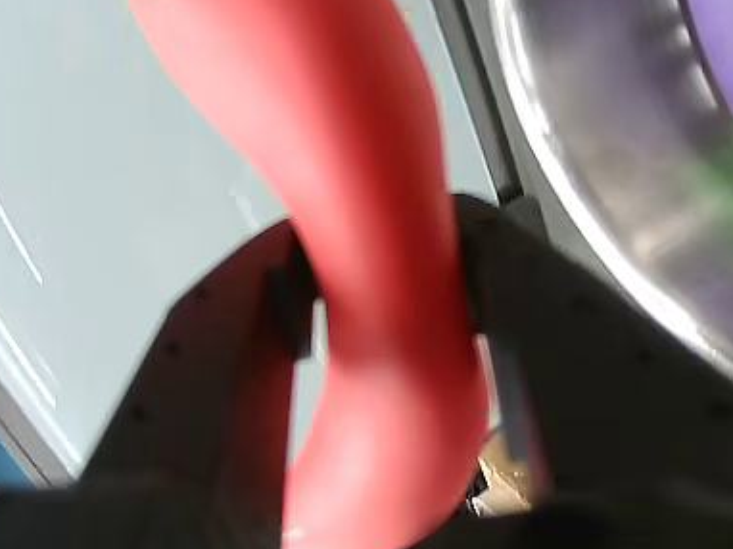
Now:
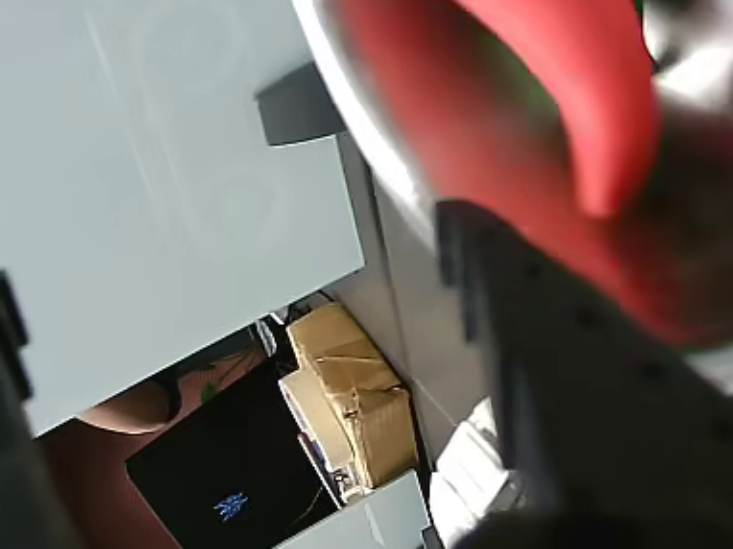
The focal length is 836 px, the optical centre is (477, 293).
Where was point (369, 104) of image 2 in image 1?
[623, 249]
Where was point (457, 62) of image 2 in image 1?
[680, 207]
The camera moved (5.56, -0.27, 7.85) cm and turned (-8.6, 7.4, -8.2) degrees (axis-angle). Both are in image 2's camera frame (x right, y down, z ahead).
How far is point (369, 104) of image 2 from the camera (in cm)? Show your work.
Same point in image 1: (623, 249)
Lens distortion: small
Corrected for the turn = (623, 249) rotated by (8.6, -7.4, 8.2) degrees = (529, 137)
Disparity in x = 529 - 369 = 160 px
Pixels from centre = 529 - 477 = 52 px
Depth = (focal length * move right - pixels from centre * move ahead) / disparity = (836 * 5.56 - 52 * 7.85) / 160 = (4648.16 - 408.2) / 160 = 4239.96 / 160 = 26.5 cm
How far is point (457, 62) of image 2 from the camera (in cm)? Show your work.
Same point in image 1: (680, 207)
Lens distortion: too large to triangulate
Estimated depth: about 26.3 cm
